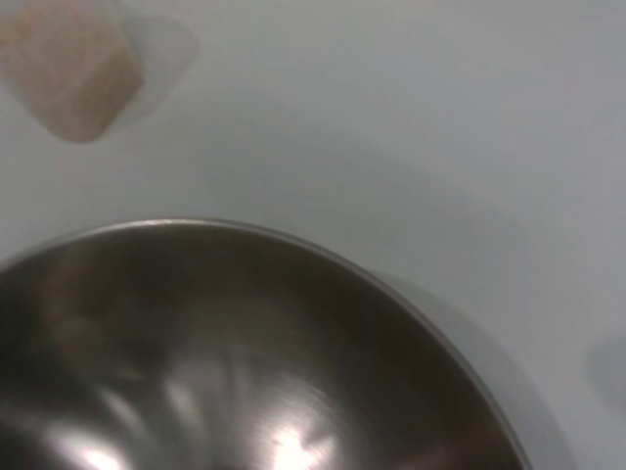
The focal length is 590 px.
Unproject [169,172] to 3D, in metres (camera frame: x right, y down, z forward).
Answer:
(-0.068, -0.029, 0.268)

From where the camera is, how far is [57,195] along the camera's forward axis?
0.879 ft

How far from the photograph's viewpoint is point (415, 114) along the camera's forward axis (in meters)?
0.27

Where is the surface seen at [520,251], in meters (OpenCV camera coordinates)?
(0.080, 0.006, 0.238)

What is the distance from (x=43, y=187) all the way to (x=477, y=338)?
199 mm

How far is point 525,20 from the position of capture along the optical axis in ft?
0.94

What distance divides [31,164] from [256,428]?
0.533 ft

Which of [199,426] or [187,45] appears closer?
[199,426]

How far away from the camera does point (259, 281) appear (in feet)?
0.71

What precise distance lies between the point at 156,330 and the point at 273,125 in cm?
10.9

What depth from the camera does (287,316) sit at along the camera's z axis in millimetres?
217

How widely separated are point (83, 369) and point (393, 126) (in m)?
0.16

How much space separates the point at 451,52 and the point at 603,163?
8.6cm

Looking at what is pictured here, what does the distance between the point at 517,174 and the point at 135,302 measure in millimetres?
164

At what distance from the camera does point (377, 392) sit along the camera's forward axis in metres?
0.21

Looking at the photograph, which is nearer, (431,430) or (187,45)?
(431,430)

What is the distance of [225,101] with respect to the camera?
0.28m

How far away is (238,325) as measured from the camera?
0.22 meters

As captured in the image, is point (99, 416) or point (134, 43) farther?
point (134, 43)

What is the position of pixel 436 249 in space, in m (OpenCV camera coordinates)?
(0.048, 0.005, 0.241)

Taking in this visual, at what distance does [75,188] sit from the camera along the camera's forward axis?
26.9cm
